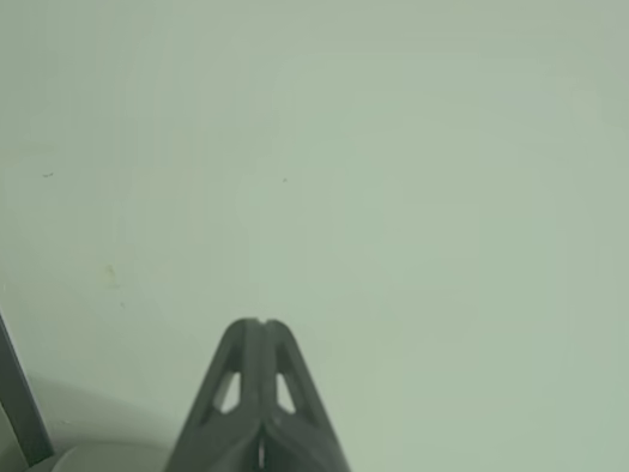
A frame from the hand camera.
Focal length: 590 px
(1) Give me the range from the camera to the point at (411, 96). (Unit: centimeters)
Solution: About 60.4 centimeters.
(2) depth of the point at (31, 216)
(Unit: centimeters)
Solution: The point at (31, 216) sits about 64.5 centimeters away.
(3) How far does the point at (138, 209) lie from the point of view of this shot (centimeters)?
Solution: It's about 64.3 centimeters away.
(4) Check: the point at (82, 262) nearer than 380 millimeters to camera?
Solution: no
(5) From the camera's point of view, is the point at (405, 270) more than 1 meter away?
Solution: no
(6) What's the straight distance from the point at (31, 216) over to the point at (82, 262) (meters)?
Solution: 0.077 meters
